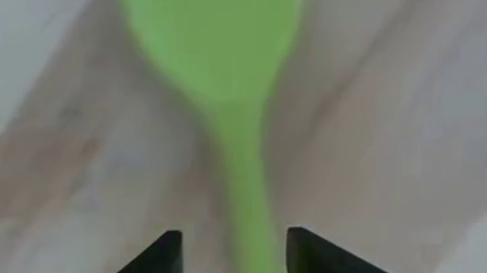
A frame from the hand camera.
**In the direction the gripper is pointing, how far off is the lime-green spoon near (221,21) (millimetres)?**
14 mm

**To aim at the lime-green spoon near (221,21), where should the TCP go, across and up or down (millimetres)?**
left 3 mm, up 54 mm

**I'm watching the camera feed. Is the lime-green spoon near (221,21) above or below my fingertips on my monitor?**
above

